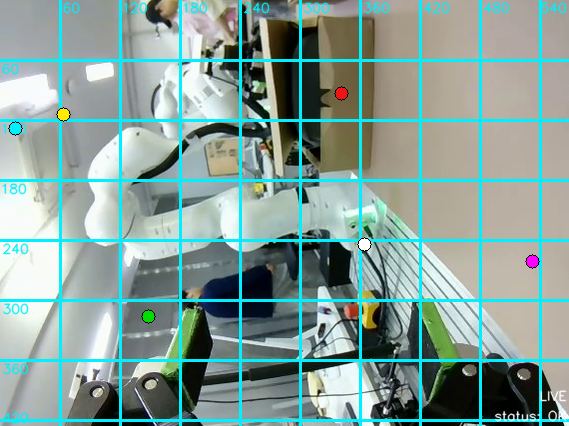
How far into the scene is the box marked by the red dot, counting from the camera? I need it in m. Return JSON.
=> {"value_m": 0.51}
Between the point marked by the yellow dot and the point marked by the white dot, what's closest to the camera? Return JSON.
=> {"value": "point marked by the white dot"}
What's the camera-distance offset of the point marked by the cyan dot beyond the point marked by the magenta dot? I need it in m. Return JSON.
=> {"value_m": 1.78}
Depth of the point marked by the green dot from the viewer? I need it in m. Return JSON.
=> {"value_m": 3.80}
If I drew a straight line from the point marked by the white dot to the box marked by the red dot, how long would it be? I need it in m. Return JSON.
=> {"value_m": 0.47}
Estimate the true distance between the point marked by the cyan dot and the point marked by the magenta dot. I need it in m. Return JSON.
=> {"value_m": 2.83}
